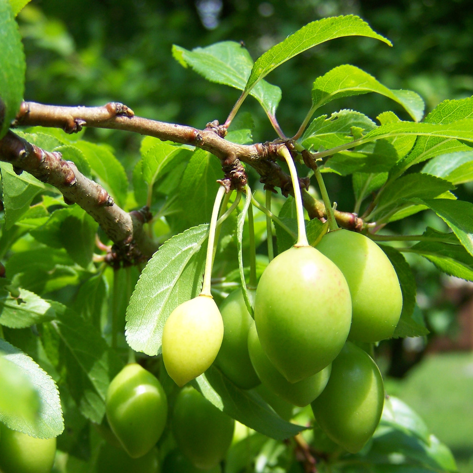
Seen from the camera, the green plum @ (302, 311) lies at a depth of 19.0 cm.
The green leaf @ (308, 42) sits 22.4 cm from the camera.
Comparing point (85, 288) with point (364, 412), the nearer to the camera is point (364, 412).
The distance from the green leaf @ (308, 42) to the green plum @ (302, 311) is 7.3 cm.
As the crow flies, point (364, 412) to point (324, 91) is 8.0 cm.
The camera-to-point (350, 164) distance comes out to 23.9 cm.
